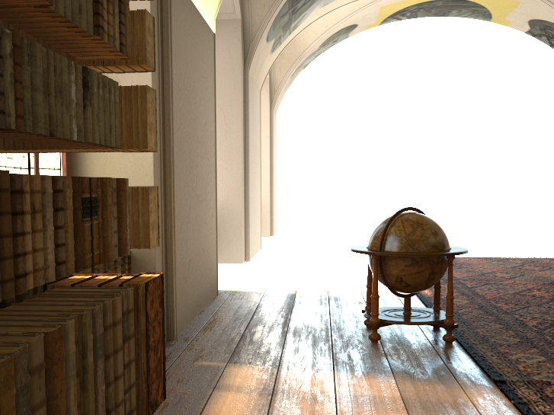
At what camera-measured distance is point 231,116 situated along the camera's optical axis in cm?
1471

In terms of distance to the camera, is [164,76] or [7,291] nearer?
[7,291]

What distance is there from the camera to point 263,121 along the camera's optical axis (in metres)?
22.5

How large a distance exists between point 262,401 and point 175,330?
8.01 feet

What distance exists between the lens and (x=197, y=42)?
29.3ft

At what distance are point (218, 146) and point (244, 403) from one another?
396 inches

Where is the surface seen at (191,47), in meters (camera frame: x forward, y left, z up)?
(8.51, 1.06, 1.98)

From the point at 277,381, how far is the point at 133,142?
347 centimetres

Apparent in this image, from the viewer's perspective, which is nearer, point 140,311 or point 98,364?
point 98,364

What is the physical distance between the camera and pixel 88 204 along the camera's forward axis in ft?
7.09

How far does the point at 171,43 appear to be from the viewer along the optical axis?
7318mm

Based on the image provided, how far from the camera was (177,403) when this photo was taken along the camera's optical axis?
5.15 meters

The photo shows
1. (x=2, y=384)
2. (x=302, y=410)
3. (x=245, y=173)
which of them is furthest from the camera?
(x=245, y=173)

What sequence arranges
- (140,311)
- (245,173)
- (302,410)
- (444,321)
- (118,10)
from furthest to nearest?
(245,173) > (444,321) > (302,410) > (140,311) > (118,10)

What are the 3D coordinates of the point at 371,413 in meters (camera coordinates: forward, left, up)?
(4.94, -0.70, -1.53)

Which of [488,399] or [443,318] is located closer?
[488,399]

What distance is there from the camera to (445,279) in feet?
39.2

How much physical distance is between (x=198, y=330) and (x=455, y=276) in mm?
6153

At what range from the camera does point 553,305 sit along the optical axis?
9.35 metres

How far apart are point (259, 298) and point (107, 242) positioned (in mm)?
7949

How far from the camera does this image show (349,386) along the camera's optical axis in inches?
222

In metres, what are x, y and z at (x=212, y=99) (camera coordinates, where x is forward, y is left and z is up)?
(10.17, 0.96, 1.61)

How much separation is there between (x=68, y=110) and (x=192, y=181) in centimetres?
634
